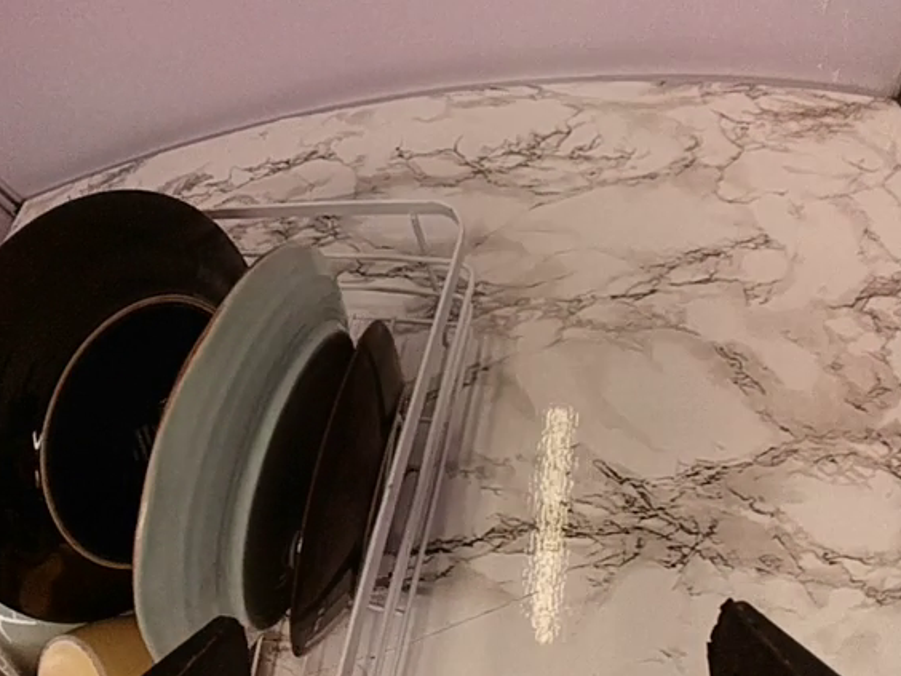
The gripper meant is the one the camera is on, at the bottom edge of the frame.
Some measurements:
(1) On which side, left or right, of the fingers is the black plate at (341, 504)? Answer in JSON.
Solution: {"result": "left"}
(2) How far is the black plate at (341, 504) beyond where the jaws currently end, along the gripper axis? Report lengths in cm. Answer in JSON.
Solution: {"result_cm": 8.5}
